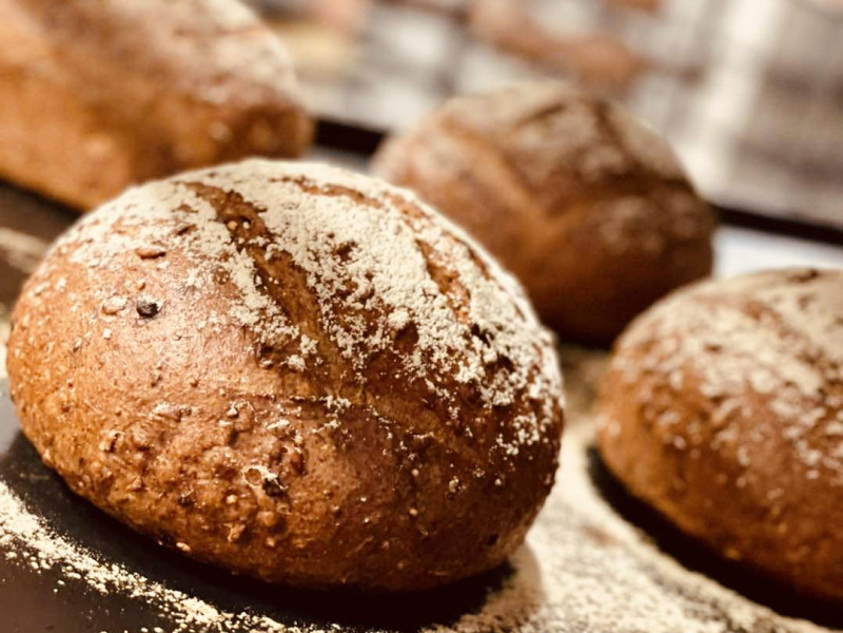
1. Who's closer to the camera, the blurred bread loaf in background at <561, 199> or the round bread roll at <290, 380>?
the round bread roll
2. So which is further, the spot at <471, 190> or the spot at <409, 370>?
the spot at <471, 190>
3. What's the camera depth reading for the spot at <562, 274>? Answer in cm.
72.8 centimetres
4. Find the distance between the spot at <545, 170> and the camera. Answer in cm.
72.7 centimetres
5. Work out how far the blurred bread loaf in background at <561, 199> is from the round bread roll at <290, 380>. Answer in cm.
30.3 centimetres
